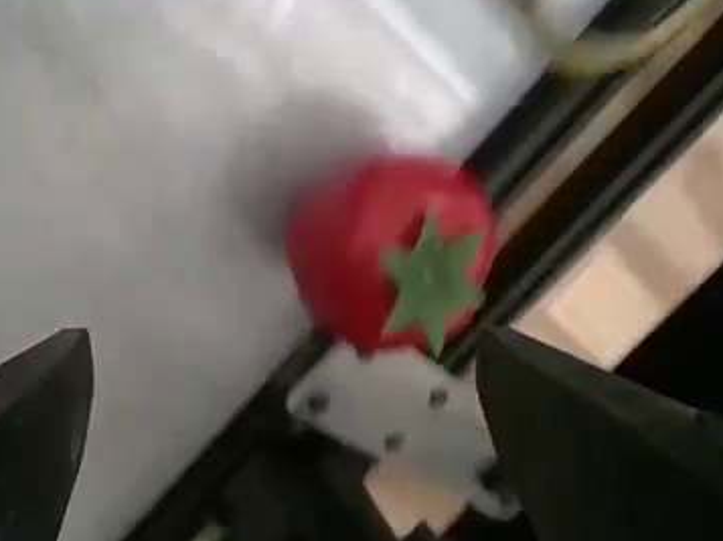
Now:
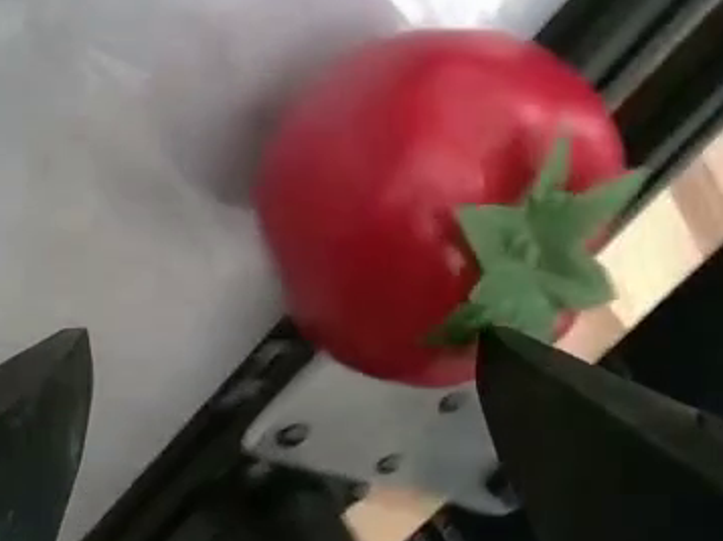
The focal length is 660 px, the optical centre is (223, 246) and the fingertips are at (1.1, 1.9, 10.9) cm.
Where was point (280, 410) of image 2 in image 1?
[309, 383]
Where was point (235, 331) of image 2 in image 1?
[277, 332]
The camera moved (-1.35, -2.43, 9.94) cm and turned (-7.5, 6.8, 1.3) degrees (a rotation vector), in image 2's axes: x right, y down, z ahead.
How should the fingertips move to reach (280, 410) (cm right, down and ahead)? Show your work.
Same point in image 1: (309, 383)
Lens distortion: small
Corrected for the turn = (309, 383) rotated by (7.5, -6.8, -1.3) degrees = (231, 293)
Disparity in y = 293 - 410 = -117 px
Pixels from centre = 293 - 246 = 47 px
Depth = (focal length × move down - pixels from centre × move ahead) / disparity = (660 × (-2.43) - 47 × 9.94) / (-117) = (-1603.8 - 467.18) / (-117) = -2070.98 / (-117) = 17.7 cm
Right of the camera = (x - centre x) × depth / focal length = (280 - 223) × 17.7 / 660 = 1.5 cm
Down from the camera = (y - centre y) × depth / focal length = (410 - 246) × 17.7 / 660 = 4.4 cm
From the fingertips = (right, down, depth) - fingertips = (1.5, 4.4, 17.7) - (1.1, 1.9, 10.9) = (0.4, 2.5, 6.8) cm
Between the fingers? no
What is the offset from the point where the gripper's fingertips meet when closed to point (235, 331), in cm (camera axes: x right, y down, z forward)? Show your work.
Same point in image 1: (277, 332)
Lens distortion: small
Corrected for the turn = (277, 332) rotated by (7.5, -6.8, -1.3) degrees = (199, 245)
Disparity in y = 245 - 331 = -86 px
Pixels from centre = 245 - 246 = -1 px
Depth = (focal length × move down - pixels from centre × move ahead) / disparity = (660 × (-2.43) - (-1) × 9.94) / (-86) = (-1603.8 - (-9.94)) / (-86) = -1593.86 / (-86) = 18.5 cm
Right of the camera = (x - centre x) × depth / focal length = (235 - 223) × 18.5 / 660 = 0.3 cm
Down from the camera = (y - centre y) × depth / focal length = (331 - 246) × 18.5 / 660 = 2.4 cm
From the fingertips = (right, down, depth) - fingertips = (0.3, 2.4, 18.5) - (1.1, 1.9, 10.9) = (-0.8, 0.5, 7.6) cm
Between the fingers? no
